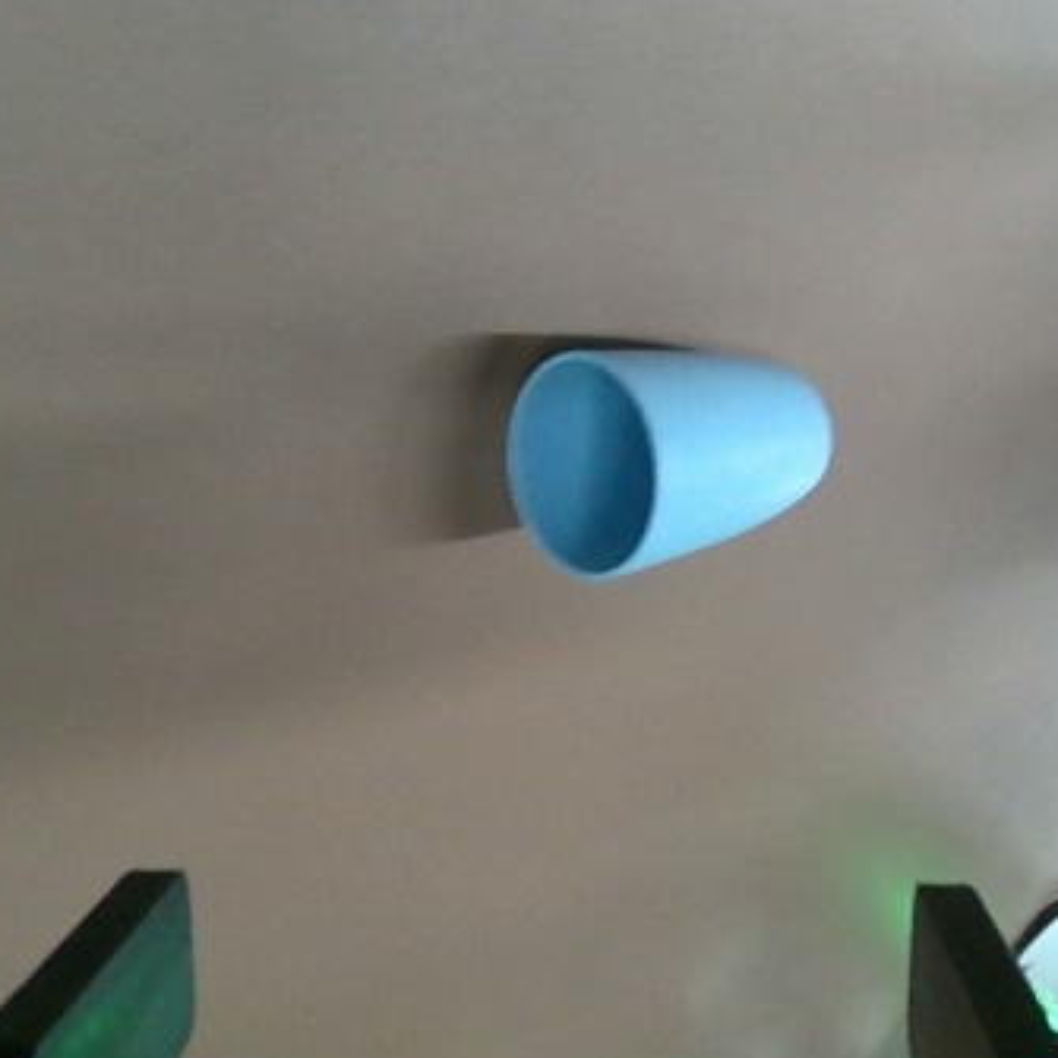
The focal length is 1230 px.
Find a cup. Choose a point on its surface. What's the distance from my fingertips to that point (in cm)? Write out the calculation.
Where the fingertips would meet: pixel (552, 950), depth ≈ 16.4 cm
Cup: pixel (658, 472), depth ≈ 39.5 cm
Ahead = object depth − fingertip depth = 39.5 − 16.4 = 23.1 cm
Right of the fingertips ≈ 2.0 cm
Down from the fingertips ≈ -6.7 cm
Straight-line distance = √(ahead² + right² + down²) = √(23.1² + 2.0² + (-6.7)²) = 24.1 cm
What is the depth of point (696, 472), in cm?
40.8
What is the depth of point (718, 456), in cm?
41.6
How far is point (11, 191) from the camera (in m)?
0.309
